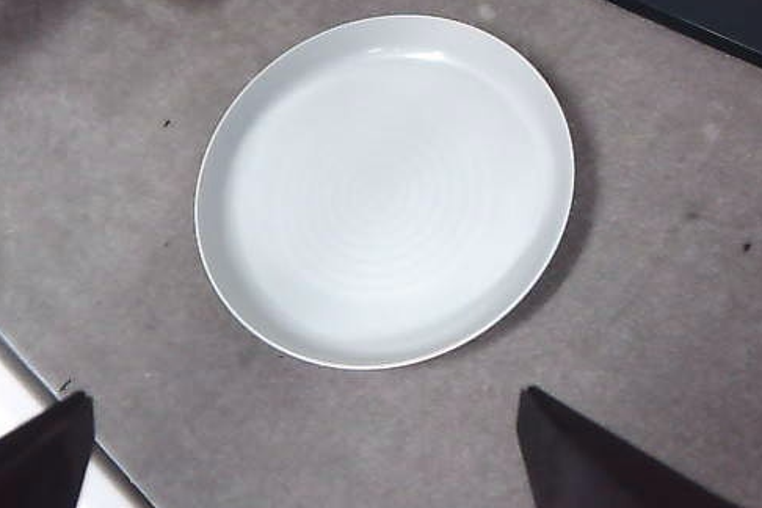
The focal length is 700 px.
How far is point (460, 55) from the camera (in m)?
0.359
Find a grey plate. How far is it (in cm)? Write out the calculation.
Pixel: (388, 190)
Edges: (195, 192), (573, 192)
Span in pixels = 573 − 195 = 378 px
Real span ≈ 18.5 cm
Depth = focal length × real span / span in pixels = 700 × 18.5 / 378 = 34.3 cm
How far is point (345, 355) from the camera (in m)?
0.326
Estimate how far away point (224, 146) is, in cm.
38.1
